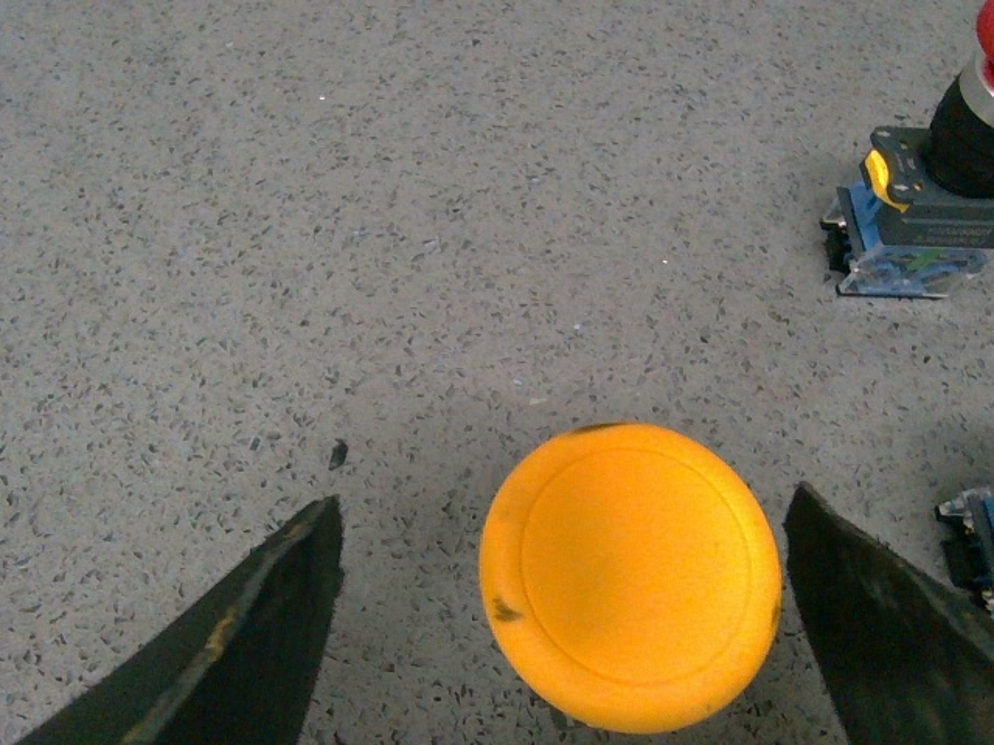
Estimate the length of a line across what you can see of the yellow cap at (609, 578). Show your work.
Real size ≈ 3.8 cm
Opposite edges: (479, 578), (781, 578)
Apparent size = 781 - 479 = 302 px
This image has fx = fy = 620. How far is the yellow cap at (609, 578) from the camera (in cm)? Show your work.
Depth = focal length · real size / apparent size = 620 · 3.8 / 302 = 7.8 cm
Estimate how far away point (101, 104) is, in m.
0.22
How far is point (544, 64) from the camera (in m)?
0.23
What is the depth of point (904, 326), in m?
0.18
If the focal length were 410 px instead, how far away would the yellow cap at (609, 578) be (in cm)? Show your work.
Depth = focal length · real size / apparent size = 410 · 3.8 / 302 = 5.2 cm
